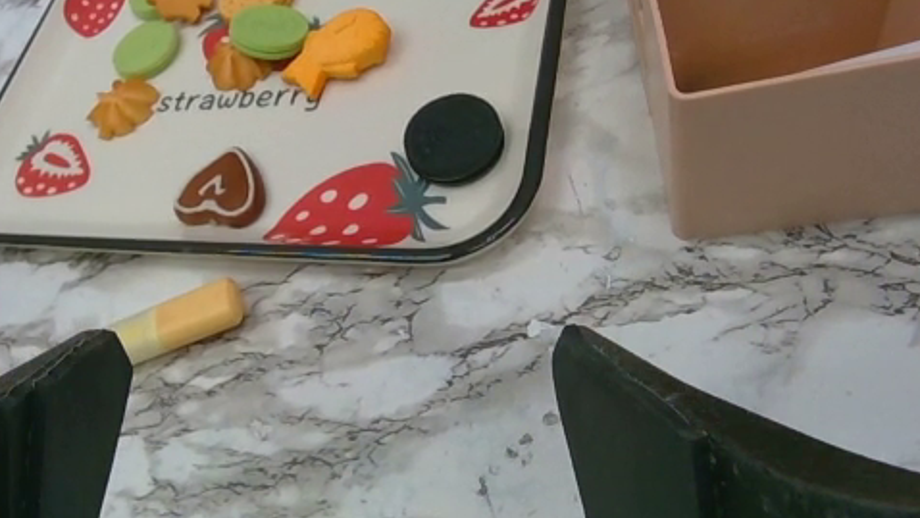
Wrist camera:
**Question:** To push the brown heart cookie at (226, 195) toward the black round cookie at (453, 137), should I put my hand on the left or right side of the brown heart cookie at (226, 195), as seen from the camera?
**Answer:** Left

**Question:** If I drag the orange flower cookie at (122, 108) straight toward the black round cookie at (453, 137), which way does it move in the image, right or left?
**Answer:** Right

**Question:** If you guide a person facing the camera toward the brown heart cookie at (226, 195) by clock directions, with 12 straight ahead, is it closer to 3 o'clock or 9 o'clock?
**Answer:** 3 o'clock

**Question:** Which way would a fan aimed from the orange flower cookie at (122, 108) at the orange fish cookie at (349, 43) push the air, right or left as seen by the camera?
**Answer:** Right

